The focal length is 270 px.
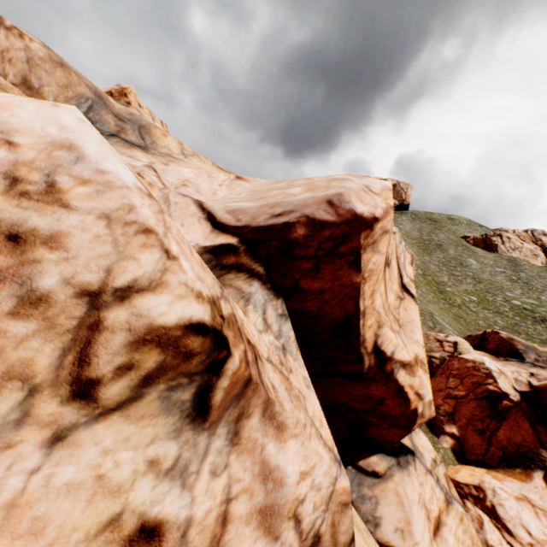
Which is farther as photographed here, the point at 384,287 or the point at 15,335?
the point at 384,287

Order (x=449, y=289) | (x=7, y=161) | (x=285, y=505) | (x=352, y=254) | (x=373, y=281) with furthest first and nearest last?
(x=449, y=289), (x=373, y=281), (x=352, y=254), (x=285, y=505), (x=7, y=161)

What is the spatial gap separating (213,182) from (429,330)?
90.5ft

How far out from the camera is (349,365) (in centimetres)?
753

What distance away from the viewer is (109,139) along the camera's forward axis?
10.9 m

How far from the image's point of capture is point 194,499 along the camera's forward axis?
3605mm

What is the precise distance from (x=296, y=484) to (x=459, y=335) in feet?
105

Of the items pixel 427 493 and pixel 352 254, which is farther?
pixel 427 493

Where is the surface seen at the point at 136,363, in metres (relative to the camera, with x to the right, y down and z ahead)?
(-1.59, 1.04, 3.16)

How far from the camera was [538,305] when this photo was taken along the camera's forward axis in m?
40.5

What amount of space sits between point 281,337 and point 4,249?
4772 millimetres

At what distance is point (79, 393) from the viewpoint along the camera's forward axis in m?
2.89

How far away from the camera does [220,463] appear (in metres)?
3.90

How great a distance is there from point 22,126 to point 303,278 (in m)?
5.42

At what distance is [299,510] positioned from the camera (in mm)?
4504

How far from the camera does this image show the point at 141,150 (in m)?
11.5

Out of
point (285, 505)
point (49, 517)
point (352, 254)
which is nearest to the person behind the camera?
point (49, 517)

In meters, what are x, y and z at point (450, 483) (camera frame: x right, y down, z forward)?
(6.71, 7.94, 10.34)

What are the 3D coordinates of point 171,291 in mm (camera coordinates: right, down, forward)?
(-1349, 231, 3613)

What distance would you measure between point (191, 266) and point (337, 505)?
5.04m

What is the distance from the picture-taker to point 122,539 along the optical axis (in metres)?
3.10

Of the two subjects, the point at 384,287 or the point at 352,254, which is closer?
the point at 352,254

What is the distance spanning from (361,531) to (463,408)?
1530cm
